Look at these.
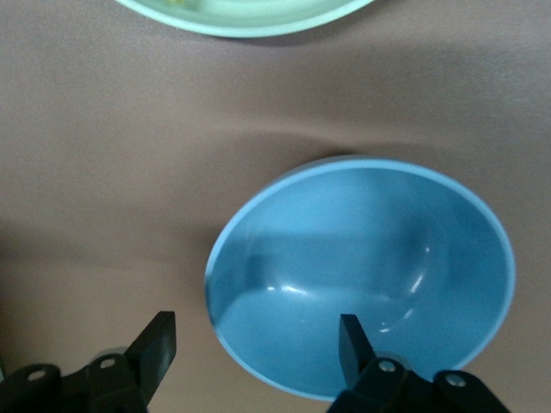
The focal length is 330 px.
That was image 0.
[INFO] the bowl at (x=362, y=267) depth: 19.5 centimetres.
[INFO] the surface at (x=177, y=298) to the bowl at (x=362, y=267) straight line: 12.2 centimetres.
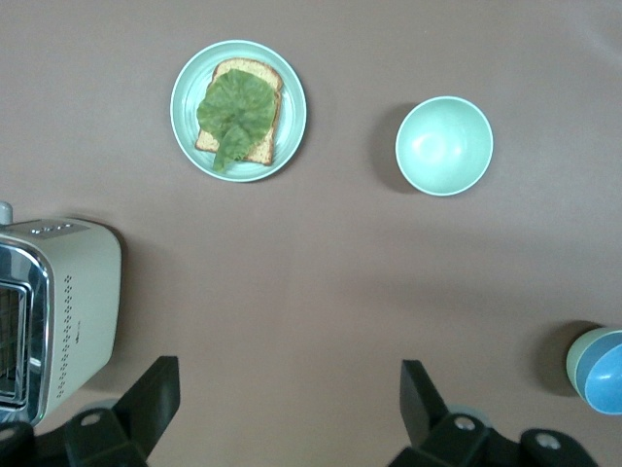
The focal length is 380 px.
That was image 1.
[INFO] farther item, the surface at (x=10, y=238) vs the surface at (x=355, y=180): The surface at (x=355, y=180).
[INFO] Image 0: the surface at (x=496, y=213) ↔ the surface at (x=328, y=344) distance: 12.0 centimetres.
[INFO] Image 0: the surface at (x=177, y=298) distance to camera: 22.3 centimetres.
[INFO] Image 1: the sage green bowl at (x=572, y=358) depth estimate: 58.0 centimetres.
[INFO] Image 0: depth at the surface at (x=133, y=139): 17.6 centimetres.
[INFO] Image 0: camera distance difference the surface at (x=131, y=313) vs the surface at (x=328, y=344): 3.9 centimetres.
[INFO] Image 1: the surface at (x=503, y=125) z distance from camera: 56.5 centimetres.
